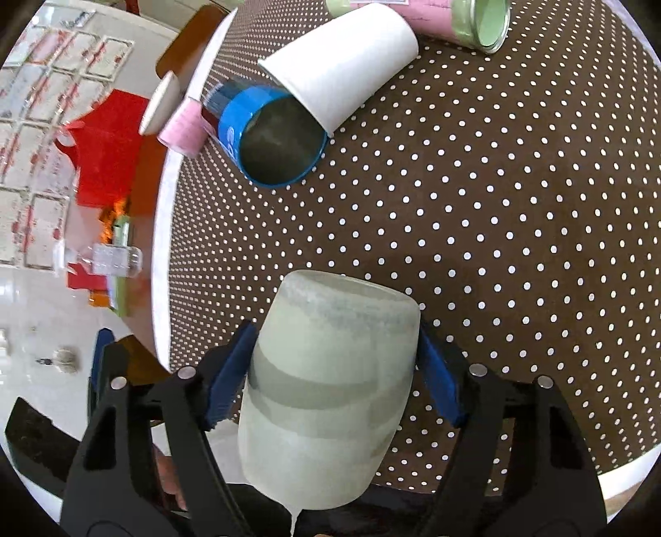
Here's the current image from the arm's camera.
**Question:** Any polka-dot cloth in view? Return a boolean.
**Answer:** True

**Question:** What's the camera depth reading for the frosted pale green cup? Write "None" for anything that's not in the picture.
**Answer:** 78 millimeters.

